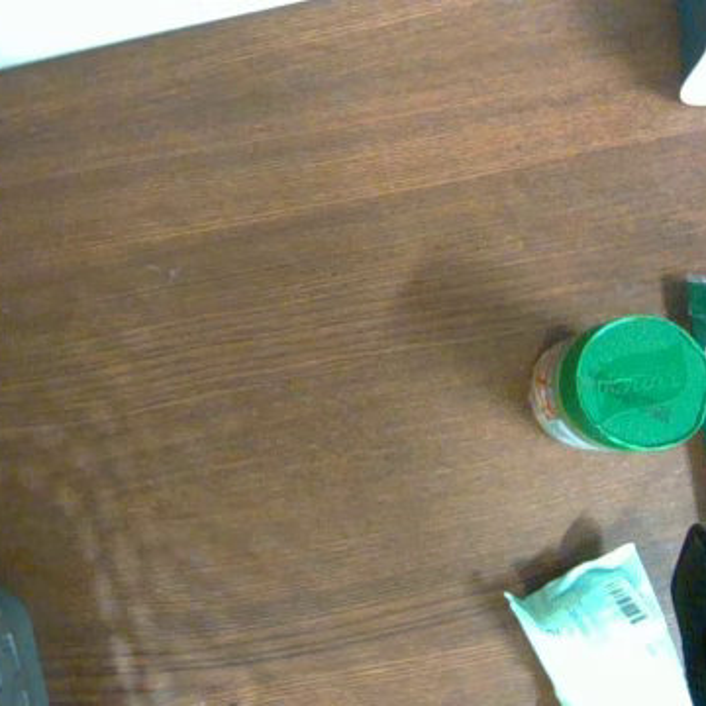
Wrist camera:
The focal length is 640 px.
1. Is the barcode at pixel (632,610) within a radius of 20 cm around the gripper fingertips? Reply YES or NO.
NO
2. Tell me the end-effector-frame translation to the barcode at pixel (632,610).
right by 16.9 cm, down by 20.1 cm, forward by 17.3 cm
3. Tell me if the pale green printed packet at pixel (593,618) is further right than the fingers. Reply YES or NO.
YES
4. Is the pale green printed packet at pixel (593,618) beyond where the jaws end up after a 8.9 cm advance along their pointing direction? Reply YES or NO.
YES
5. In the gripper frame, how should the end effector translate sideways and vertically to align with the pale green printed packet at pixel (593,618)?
right by 14.8 cm, down by 20.4 cm
